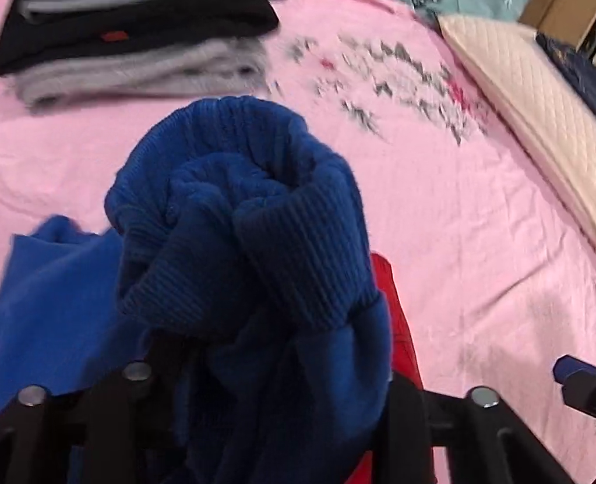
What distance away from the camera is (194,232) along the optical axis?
0.08 m

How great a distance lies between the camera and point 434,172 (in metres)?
0.37

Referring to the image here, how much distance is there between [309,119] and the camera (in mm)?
345

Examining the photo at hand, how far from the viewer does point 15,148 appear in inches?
8.71

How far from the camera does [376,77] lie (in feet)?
1.40

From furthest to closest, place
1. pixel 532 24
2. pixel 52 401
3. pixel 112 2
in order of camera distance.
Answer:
pixel 532 24 → pixel 112 2 → pixel 52 401

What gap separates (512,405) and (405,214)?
19.9 centimetres

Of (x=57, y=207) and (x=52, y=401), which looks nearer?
(x=52, y=401)

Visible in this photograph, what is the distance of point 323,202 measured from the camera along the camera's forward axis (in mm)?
72

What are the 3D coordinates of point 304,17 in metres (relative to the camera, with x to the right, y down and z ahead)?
(0.017, -0.315, 0.436)

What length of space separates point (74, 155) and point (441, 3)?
75.1 cm

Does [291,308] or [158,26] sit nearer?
[291,308]

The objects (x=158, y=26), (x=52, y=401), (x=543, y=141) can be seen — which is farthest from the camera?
(x=543, y=141)

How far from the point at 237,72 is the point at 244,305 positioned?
28.8 cm

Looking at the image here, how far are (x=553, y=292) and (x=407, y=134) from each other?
0.26m

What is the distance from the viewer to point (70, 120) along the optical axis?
253 millimetres

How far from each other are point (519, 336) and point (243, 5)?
1.274 feet

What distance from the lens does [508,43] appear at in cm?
49.7

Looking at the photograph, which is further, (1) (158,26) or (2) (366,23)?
(2) (366,23)

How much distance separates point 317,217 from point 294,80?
344 millimetres

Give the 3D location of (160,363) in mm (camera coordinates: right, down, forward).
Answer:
(-35, 32, 84)

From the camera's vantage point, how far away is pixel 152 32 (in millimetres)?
240

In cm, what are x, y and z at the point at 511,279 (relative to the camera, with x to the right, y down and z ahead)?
(22.1, 4.2, 32.0)
